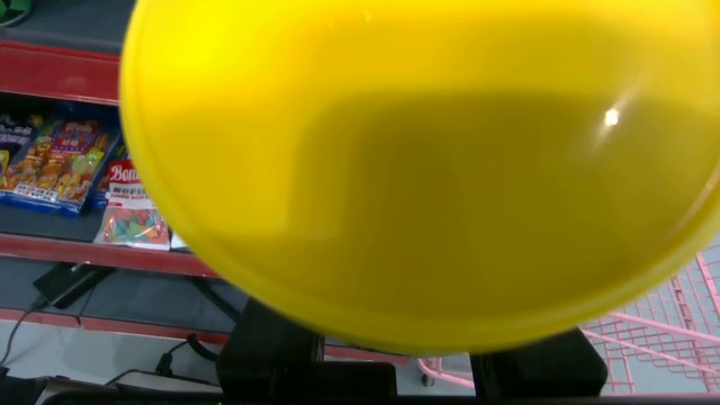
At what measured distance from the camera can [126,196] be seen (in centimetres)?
65.7

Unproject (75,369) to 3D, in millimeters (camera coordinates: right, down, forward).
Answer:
(-742, 436, 987)

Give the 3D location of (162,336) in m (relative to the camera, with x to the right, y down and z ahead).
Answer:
(-0.523, 0.357, 1.005)

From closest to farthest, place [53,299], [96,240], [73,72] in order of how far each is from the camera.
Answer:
[73,72]
[96,240]
[53,299]

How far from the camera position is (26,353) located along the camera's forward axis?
3.254ft

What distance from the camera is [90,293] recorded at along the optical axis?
3.246ft

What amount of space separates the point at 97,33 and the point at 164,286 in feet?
2.801

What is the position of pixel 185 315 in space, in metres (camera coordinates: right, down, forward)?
(-0.451, 0.292, 0.982)

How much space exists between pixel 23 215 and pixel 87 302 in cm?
42.2

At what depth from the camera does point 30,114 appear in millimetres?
737

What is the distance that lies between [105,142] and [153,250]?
0.813 feet

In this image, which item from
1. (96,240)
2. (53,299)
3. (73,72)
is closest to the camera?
(73,72)

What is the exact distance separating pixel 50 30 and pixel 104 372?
99.7cm

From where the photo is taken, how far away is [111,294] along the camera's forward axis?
0.992 meters

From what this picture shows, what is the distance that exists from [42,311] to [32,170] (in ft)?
1.607

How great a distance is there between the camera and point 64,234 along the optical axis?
0.646m

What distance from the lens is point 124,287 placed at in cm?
100.0

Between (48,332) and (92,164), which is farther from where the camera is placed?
(48,332)

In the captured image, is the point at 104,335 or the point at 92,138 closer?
the point at 92,138

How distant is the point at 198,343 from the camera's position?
98.1 centimetres

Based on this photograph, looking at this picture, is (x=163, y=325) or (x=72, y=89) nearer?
(x=72, y=89)

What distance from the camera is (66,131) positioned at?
2.339ft

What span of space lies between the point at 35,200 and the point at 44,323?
507 millimetres
